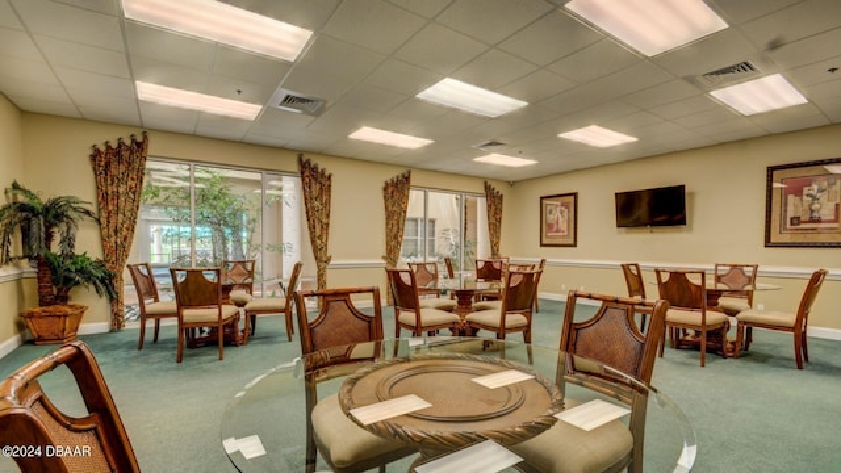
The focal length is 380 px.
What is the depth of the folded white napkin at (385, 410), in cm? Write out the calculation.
Endpoints: (354, 418), (425, 400)
Real size ≈ 22.4 cm
Size in the image = sqrt((425 - 354)^2 + (418 - 400)^2) = 73 px
Depth = focal length * real size / size in the image = 380 * 22.4 / 73 = 116.6 cm
